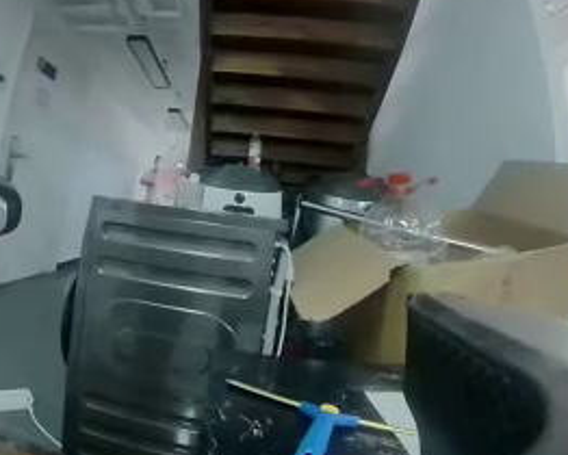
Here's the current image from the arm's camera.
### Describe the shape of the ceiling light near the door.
Long and rectangular

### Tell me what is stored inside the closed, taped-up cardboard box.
The cardboard box is open, not closed

### Taking 60 centimetres as the threshold, is the ribbed metal cabinet at pixel <161, 336> beyond it from the camera? Answer yes or no.
Yes.

### Which is farther from the spot the photo was taken from, point <243, 345> or point <50, 1>?
It would be point <50, 1>.

### Could you check if point <59, 310> is closer to the camera than 300 centimetres? Answer yes or no.
Yes.

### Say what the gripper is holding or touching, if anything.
Nothing clearly visible

### Estimate the distance from the camera to point <276, 120>. A rough figure will do.
Looks like 250 centimetres.

